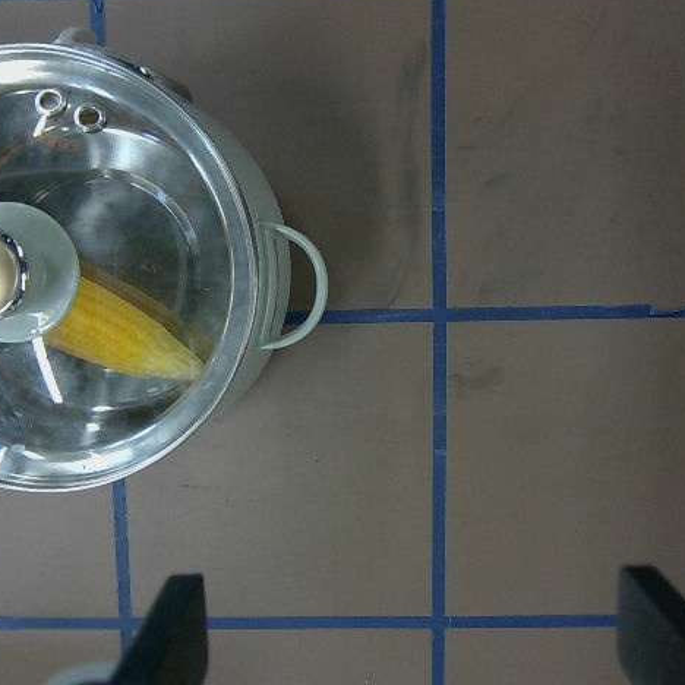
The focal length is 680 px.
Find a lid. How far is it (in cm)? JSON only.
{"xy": [70, 278], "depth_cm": 32.8}
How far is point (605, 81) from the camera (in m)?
0.475
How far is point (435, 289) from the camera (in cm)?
49.4
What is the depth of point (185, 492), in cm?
51.5
